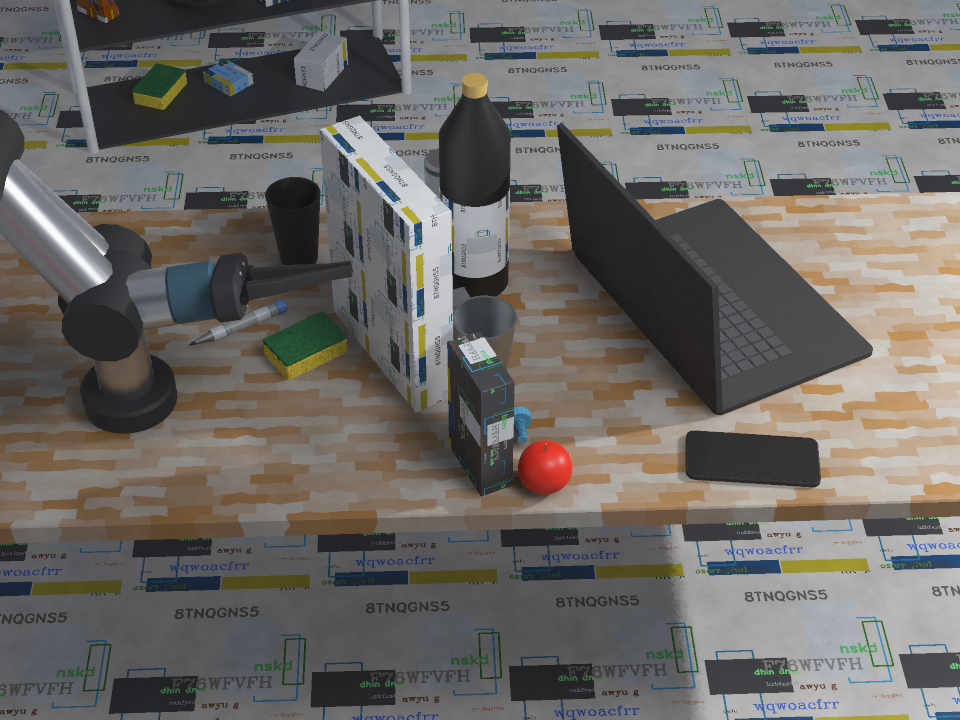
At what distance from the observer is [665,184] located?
338.8 centimetres

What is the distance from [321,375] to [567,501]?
1.185 ft

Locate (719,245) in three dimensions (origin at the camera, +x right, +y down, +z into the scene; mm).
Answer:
(320, -153, 2195)

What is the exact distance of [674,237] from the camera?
220.6 cm

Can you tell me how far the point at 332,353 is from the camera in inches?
80.43

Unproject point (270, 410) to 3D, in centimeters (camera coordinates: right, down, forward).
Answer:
(-25.3, 6.1, 198.7)

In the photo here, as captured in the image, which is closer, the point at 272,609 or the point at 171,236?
the point at 171,236

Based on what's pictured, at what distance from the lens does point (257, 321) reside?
209.1 cm

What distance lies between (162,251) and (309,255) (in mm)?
205

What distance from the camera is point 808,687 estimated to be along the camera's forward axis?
2.486 m

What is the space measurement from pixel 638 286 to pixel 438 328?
0.897 ft

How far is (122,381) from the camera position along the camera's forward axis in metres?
1.926

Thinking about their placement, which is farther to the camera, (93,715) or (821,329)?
(93,715)

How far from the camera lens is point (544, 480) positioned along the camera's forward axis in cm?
185.2

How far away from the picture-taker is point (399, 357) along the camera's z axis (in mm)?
1964

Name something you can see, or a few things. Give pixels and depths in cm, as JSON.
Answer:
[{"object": "marker", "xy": [243, 324], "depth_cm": 208.1}, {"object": "box", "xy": [480, 413], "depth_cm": 179.3}]

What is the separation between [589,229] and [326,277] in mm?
429
